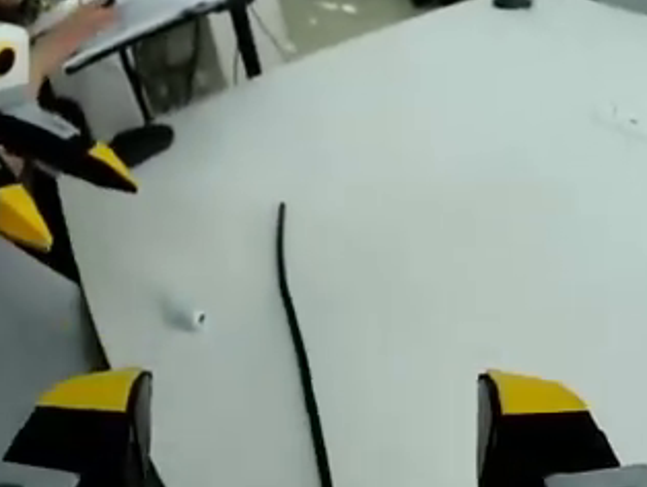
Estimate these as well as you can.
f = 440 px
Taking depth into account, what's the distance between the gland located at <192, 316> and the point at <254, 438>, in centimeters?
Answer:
11.8
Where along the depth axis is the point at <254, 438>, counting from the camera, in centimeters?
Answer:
25.6
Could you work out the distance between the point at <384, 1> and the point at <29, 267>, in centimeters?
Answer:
389.7
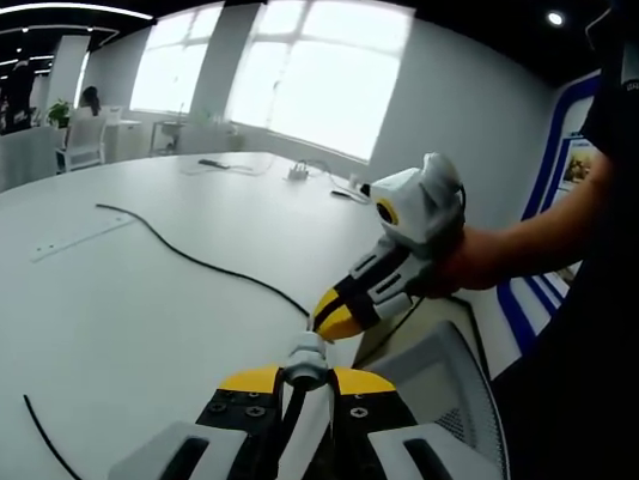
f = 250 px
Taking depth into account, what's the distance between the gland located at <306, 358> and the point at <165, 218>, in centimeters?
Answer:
61.1
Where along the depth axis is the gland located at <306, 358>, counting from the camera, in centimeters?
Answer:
11.2
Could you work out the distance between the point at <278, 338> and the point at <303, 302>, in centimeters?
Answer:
11.0
